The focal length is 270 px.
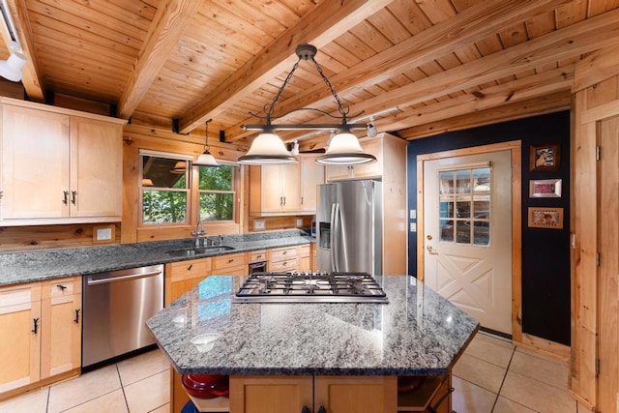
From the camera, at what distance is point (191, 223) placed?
343 centimetres

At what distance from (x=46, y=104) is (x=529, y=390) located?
463 centimetres

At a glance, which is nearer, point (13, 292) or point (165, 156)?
point (13, 292)

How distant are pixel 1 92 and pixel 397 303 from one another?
11.7 ft

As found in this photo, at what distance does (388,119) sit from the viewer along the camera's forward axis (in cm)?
308

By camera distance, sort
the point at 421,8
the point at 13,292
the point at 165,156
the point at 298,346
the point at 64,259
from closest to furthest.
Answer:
1. the point at 298,346
2. the point at 421,8
3. the point at 13,292
4. the point at 64,259
5. the point at 165,156

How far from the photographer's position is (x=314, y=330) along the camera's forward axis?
119cm

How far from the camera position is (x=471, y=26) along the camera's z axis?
144 cm

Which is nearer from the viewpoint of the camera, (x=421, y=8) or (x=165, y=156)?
(x=421, y=8)

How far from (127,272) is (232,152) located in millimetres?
2063

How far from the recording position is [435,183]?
11.2ft

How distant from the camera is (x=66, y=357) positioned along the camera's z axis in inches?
85.1

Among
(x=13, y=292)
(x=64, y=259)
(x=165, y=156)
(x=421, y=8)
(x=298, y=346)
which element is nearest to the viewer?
(x=298, y=346)

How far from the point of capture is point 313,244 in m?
4.15

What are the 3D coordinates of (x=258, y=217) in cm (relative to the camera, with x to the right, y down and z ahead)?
(-77, 16, 404)

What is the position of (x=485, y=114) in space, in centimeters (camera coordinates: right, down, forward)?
(192, -100, 292)

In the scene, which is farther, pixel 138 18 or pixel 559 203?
pixel 559 203

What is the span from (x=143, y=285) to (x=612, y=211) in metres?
3.71

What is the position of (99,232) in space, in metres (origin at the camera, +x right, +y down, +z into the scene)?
(-2.14, 0.27, 2.72)

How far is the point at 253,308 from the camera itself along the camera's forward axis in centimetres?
143

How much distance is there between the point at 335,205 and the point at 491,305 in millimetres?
2091

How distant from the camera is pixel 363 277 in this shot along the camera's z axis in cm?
198

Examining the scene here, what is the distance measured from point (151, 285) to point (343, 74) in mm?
2567
